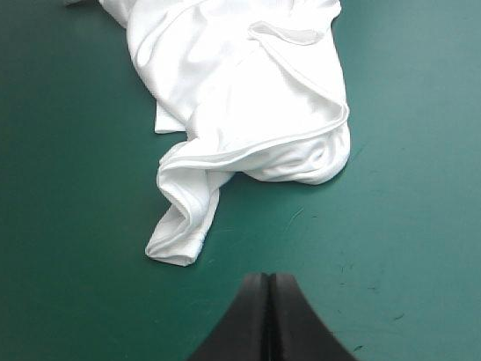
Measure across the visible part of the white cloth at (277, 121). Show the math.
Real size ≈ 17.2 cm
Edges: (156, 131), (347, 116)
Size in pixels = √((347 - 156)² + (131 - 116)²) = 192 px
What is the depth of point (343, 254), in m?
0.302
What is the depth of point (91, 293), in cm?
29.1
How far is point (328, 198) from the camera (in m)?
0.337
